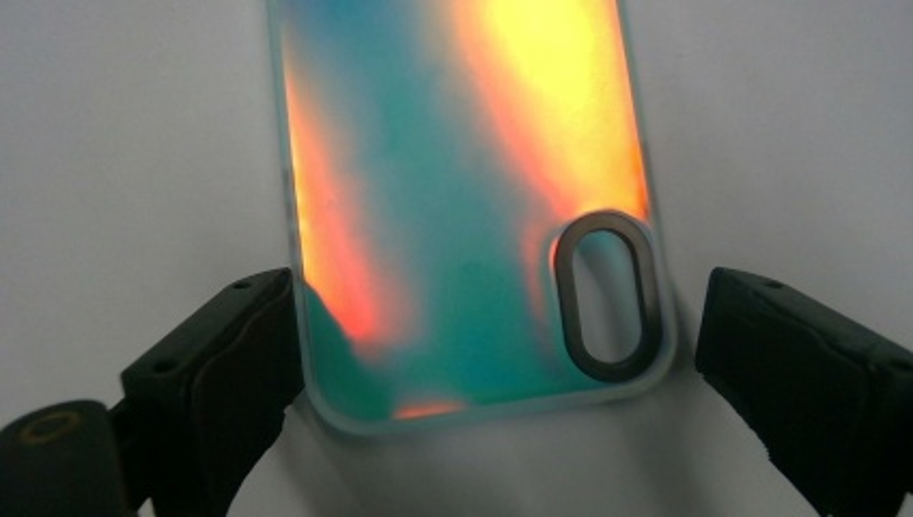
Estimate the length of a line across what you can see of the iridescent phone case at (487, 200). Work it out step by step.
True span ≈ 8.0 cm
Opposite edges: (291, 222), (648, 183)
Apparent span = √((648 - 291)² + (222 - 183)²) = 359 px
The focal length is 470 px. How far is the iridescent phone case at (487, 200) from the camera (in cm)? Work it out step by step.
Depth = focal length × true span / apparent span = 470 × 8.0 / 359 = 10.5 cm
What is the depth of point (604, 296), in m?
0.102
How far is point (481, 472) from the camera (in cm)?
9.8
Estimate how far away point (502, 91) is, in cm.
10.6
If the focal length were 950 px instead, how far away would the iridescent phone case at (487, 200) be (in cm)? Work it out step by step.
Depth = focal length × true span / apparent span = 950 × 8.0 / 359 = 21.2 cm
